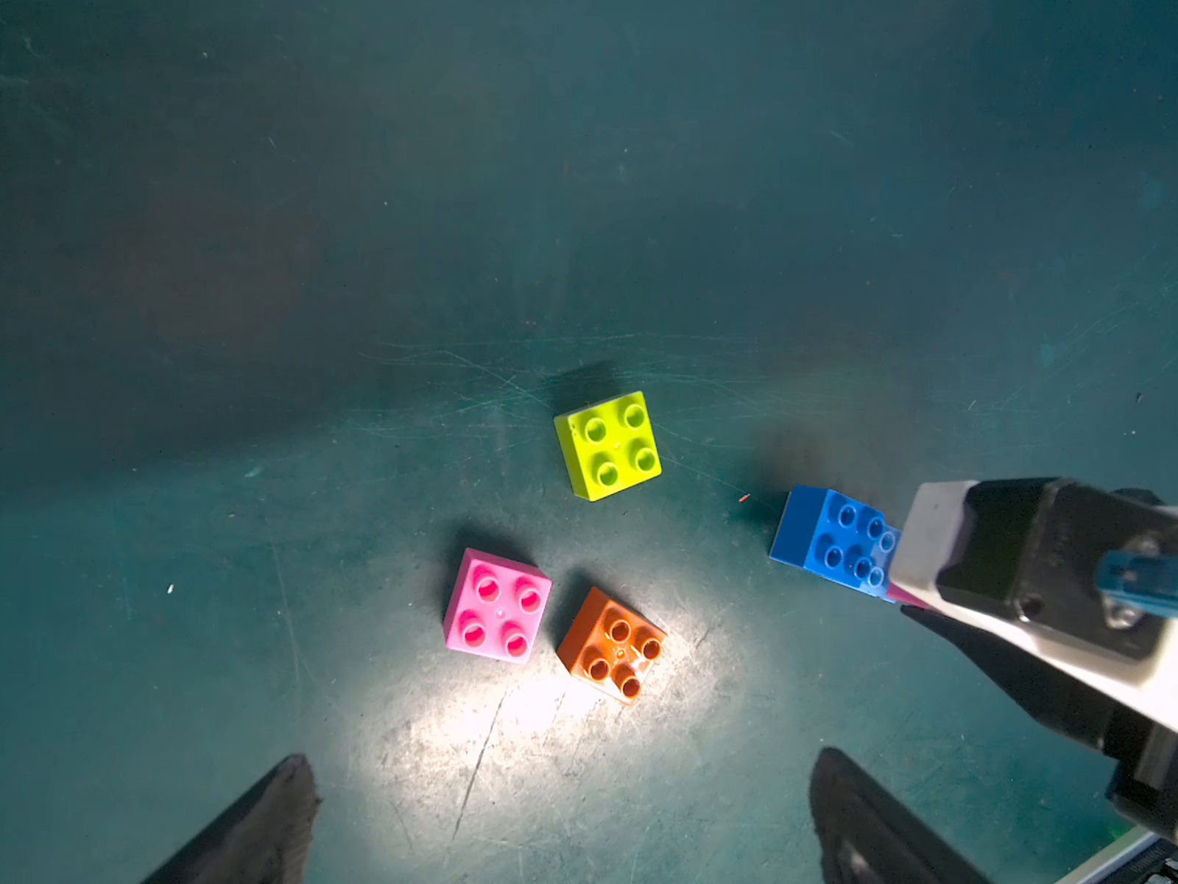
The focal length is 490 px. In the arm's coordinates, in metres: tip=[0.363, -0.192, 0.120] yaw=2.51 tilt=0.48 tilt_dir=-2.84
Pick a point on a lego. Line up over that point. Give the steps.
Lego: at (500, 591)
Where the gripper would land: (495, 587)
Error right in the picture ≈ 0.003 m
Error up in the picture ≈ -0.002 m
Picture right, in the arm's axes = (cos(yaw), sin(yaw)) = (cos(2.51), sin(2.51)) = (-0.807, 0.590)
Picture up, in the arm's axes = (-sin(yaw), cos(yaw)) = (-0.590, -0.807)
Move = error right × picture right + error up × picture up = 0.003 × (-0.807, 0.590) + (-0.002) × (-0.590, -0.807) = (-0.001, 0.003) m
Target = tip + move = (0.363, -0.192) + (-0.001, 0.003) = (0.362, -0.189) m
Length of the move = √((-0.001)² + 0.003²) = 0.003 m
Lined up to begin with (within 0.02 m)? 0.003 < 0.02, so yes
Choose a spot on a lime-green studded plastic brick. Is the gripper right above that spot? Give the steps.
Lime-green studded plastic brick: at (603, 434)
Where the gripper would land: (495, 587)
Error right in the picture ≈ 0.041 m
Error up in the picture ≈ 0.051 m
Picture right, in the arm's axes = (cos(yaw), sin(yaw)) = (cos(2.51), sin(2.51)) = (-0.807, 0.590)
Picture up, in the arm's axes = (-sin(yaw), cos(yaw)) = (-0.590, -0.807)
Move = error right × picture right + error up × picture up = 0.041 × (-0.807, 0.590) + 0.051 × (-0.590, -0.807) = (-0.063, -0.017) m
Target = tip + move = (0.363, -0.192) + (-0.063, -0.017) = (0.300, -0.209) m
Length of the move = √((-0.063)² + (-0.017)²) = 0.065 m
Lined up (within 0.02 m)? 0.065 ≥ 0.02, so no
